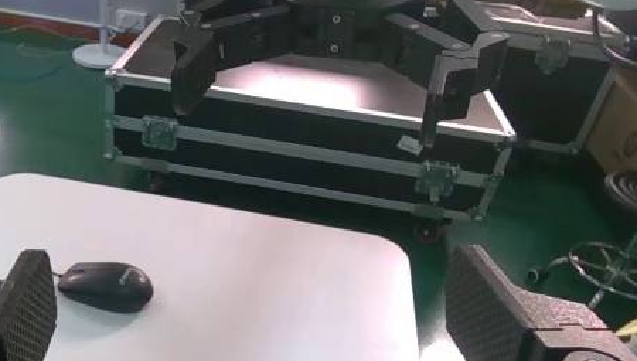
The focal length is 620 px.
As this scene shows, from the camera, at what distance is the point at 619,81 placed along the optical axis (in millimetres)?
2629

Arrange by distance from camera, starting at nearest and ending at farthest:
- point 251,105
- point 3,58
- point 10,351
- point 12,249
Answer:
point 10,351 → point 12,249 → point 251,105 → point 3,58

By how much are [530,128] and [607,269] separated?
0.852 meters

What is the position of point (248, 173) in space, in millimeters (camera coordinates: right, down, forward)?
(-248, -24, 2140)

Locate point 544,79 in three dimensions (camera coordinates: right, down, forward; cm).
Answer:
(87.4, -39.0, 267.9)

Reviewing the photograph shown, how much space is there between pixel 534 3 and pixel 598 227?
3.041 ft

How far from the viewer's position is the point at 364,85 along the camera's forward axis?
220.8cm

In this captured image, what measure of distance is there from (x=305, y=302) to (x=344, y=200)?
1452 mm

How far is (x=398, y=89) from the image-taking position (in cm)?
221.4

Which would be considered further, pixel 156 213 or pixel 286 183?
pixel 286 183

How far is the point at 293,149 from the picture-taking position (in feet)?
6.826

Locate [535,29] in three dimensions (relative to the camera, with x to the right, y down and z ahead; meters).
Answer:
(0.799, -0.564, 2.558)

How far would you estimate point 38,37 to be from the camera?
3596 millimetres

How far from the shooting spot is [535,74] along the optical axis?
266.7 centimetres

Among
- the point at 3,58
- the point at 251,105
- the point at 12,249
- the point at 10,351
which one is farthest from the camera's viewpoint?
the point at 3,58

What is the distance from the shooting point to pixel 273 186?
7.083ft

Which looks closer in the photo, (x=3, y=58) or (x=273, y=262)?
(x=273, y=262)

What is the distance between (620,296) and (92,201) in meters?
1.830

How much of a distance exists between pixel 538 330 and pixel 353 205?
7.228 ft

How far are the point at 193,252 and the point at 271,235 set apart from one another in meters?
0.113

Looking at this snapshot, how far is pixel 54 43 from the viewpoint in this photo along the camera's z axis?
356.3cm

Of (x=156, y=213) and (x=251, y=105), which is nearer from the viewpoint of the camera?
(x=156, y=213)

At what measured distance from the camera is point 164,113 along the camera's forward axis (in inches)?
80.68
